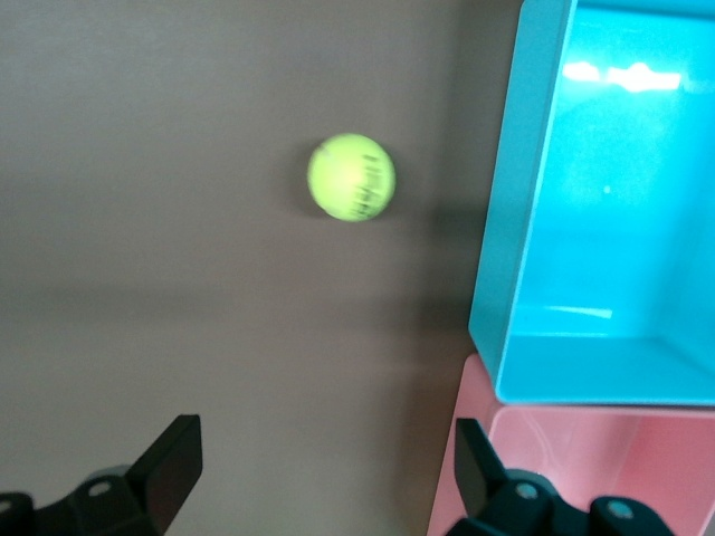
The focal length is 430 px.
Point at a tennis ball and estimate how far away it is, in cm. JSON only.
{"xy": [351, 176], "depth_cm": 31.8}
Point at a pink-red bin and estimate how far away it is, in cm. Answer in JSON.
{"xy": [581, 447], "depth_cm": 50.0}
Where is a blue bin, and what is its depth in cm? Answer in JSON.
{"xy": [503, 223], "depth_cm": 35.1}
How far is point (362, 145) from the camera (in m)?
0.32
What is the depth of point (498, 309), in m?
0.35
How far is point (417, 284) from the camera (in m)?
0.41
